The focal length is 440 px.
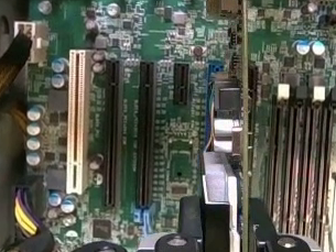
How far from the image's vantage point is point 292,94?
0.821ft

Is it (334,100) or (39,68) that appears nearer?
(334,100)

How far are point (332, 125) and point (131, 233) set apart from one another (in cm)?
14.2

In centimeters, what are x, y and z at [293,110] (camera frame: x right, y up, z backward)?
(7.6, 1.0, -26.0)

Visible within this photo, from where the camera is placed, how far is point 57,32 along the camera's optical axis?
26.5cm

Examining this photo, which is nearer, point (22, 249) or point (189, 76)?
point (22, 249)

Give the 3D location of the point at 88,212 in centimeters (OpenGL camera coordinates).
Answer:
(-4.9, -5.4, -28.1)

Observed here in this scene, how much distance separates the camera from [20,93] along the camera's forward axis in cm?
27.0

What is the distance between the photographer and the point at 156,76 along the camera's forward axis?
26.6 cm

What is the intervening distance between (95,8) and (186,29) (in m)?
0.057

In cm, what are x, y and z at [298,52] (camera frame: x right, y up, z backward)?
(7.7, 4.4, -24.9)

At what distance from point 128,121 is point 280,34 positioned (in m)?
0.107

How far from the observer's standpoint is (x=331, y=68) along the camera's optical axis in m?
0.258

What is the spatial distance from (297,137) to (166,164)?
83 mm

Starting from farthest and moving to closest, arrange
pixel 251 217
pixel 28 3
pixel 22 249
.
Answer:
pixel 28 3, pixel 22 249, pixel 251 217

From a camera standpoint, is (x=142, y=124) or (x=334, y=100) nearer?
(x=334, y=100)

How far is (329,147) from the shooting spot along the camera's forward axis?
26.1 centimetres

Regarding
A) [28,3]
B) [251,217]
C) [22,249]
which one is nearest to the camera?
[251,217]

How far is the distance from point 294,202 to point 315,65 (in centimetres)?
8.6

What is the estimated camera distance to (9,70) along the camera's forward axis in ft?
0.670

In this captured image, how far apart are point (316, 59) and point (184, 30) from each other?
8.3cm

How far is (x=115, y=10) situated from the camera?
260 mm

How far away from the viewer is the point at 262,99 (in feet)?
0.866
